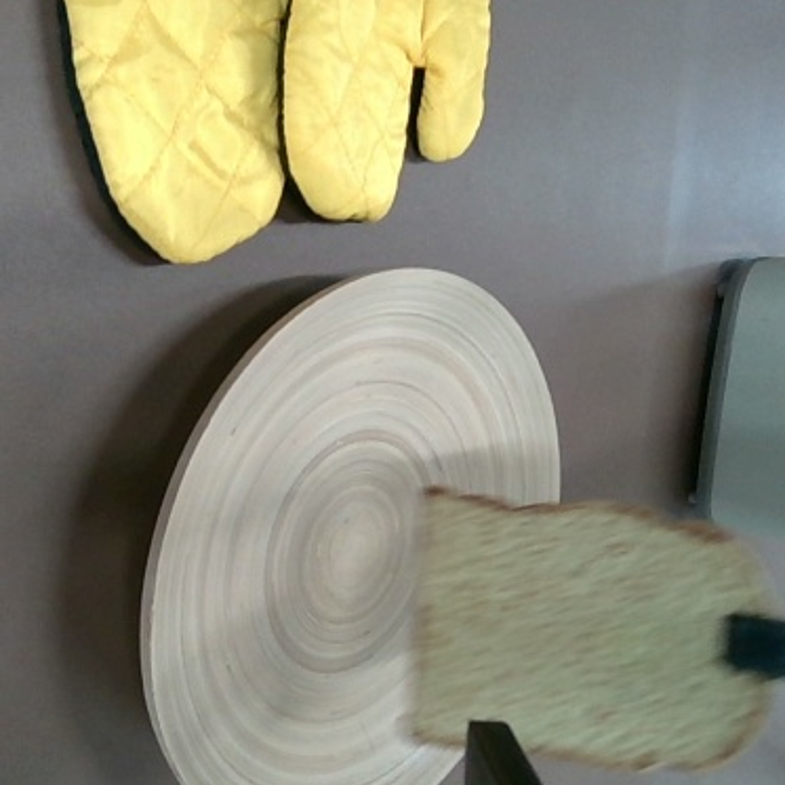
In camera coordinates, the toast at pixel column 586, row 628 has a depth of 36.7 centimeters.
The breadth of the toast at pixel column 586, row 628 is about 13.5 centimeters.
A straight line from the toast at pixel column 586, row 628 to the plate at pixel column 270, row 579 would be 14.6 centimeters long.
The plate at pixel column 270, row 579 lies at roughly 39.3 centimeters from the camera.
